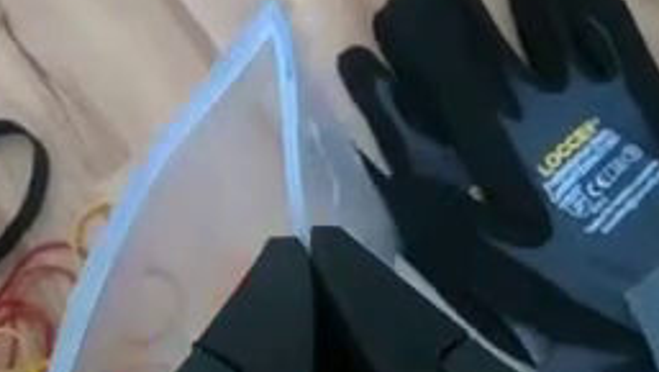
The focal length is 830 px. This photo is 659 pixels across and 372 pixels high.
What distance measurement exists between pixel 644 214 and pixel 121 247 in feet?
0.729

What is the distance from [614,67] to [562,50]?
0.021 metres

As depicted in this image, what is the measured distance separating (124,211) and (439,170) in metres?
0.145

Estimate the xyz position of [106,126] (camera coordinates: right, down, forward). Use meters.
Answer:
(-0.110, -0.029, 0.399)

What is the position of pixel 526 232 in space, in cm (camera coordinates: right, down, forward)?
(7.8, 1.8, 35.3)

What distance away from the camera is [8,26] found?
16.59 inches

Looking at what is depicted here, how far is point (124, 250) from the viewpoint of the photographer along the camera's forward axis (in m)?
0.380

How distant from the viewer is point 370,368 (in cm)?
7.3

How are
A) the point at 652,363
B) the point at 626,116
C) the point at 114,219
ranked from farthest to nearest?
the point at 114,219, the point at 626,116, the point at 652,363

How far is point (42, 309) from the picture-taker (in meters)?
0.378

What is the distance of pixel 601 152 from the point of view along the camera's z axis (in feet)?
1.162

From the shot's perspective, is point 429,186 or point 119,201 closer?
point 429,186

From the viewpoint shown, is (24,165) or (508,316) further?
(24,165)

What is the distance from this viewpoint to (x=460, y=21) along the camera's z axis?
14.19 inches

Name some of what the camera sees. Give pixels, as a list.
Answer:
- clear bag (178, 227)

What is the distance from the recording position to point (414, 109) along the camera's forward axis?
36.9cm

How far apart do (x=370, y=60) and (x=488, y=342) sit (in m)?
0.131

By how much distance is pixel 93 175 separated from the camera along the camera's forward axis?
0.393m
